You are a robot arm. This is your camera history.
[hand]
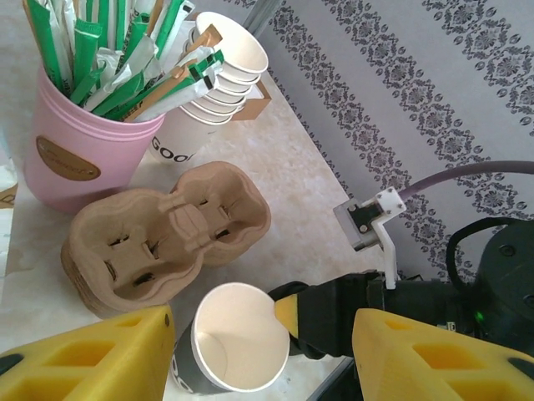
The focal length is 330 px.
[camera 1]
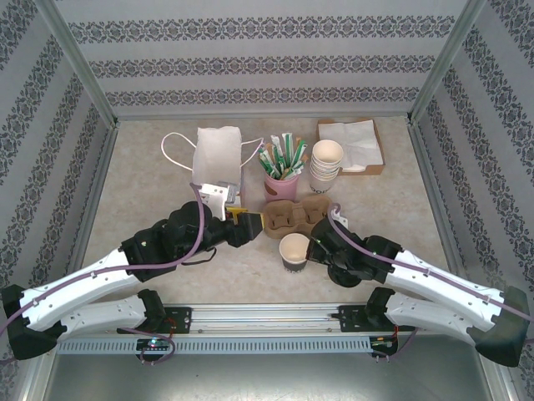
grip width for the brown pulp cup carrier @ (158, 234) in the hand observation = 10 centimeters.
